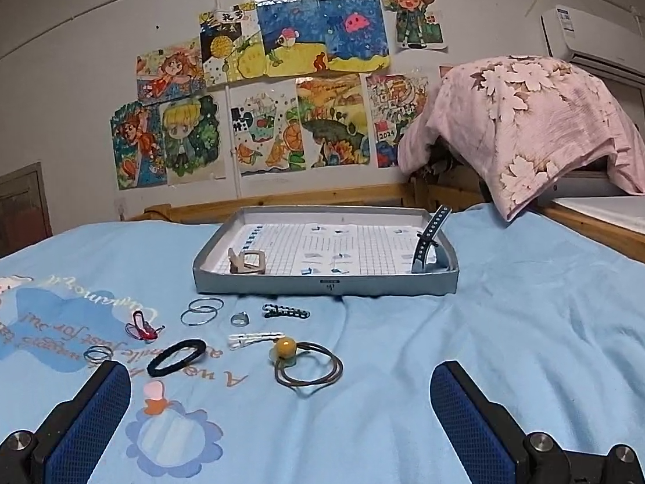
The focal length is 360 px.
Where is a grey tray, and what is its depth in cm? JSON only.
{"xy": [324, 284], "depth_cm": 43.2}
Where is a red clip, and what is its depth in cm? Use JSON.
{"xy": [144, 327], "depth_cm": 40.2}
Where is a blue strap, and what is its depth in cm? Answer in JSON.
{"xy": [429, 240], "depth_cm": 40.6}
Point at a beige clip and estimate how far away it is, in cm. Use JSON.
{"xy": [247, 263], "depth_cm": 49.5}
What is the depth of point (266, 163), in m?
1.371
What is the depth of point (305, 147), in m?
1.336
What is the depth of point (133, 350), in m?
0.356
